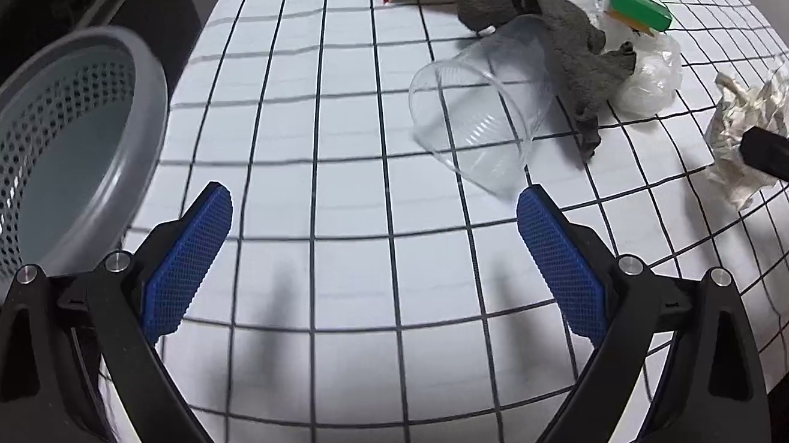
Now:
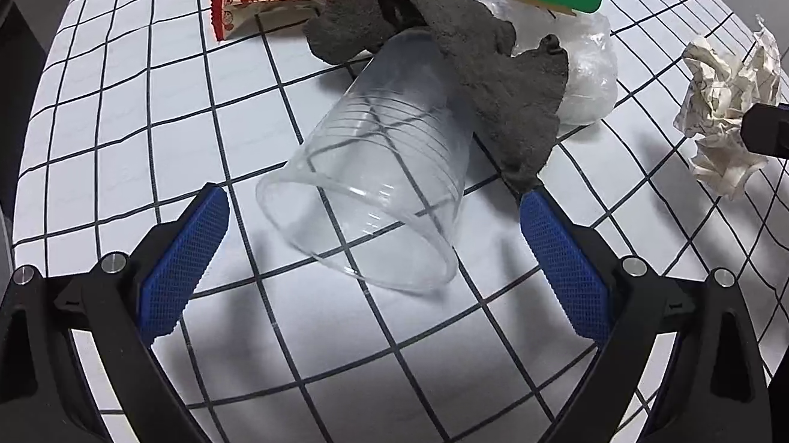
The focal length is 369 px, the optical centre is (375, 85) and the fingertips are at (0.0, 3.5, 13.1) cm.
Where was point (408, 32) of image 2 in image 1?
[527, 16]
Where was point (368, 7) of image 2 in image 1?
out of view
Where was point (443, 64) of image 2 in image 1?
[546, 39]
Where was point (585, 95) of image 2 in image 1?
[645, 89]
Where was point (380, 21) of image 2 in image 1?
[510, 4]
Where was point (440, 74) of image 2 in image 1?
[544, 44]
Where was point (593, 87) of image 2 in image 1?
[652, 84]
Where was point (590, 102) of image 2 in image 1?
[648, 96]
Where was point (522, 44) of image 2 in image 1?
[608, 47]
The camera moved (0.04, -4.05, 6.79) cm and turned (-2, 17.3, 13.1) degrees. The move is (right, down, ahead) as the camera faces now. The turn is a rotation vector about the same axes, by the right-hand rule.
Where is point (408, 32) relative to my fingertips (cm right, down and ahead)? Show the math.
Same point in image 1: (527, 16)
Lens distortion: too large to triangulate
Depth by eye ≈ 15.8 cm
Right of the camera = (x - centre x) * depth / focal length = (408 - 375) * 15.8 / 369 = 1.4 cm
Down from the camera = (y - centre y) * depth / focal length = (32 - 85) * 15.8 / 369 = -2.3 cm
Offset = (right, down, depth) - fingertips = (1.4, -2.3, 15.8) - (0.0, 3.5, 13.1) = (1.4, -5.8, 2.7) cm
Would closing now pinch that exact spot? no
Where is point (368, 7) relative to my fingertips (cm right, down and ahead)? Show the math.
Same point in image 1: out of view, so can't triangulate
Depth by eye ≈ 15.9 cm
Right of the camera = (x - centre x) * depth / focal length = (368 - 375) * 15.9 / 369 = -0.3 cm
Down from the camera = (y - centre y) * depth / focal length = (7 - 85) * 15.9 / 369 = -3.4 cm
Offset = (right, down, depth) - fingertips = (-0.3, -3.4, 15.9) - (0.0, 3.5, 13.1) = (-0.3, -6.9, 2.8) cm
Would closing now pinch that exact spot? no
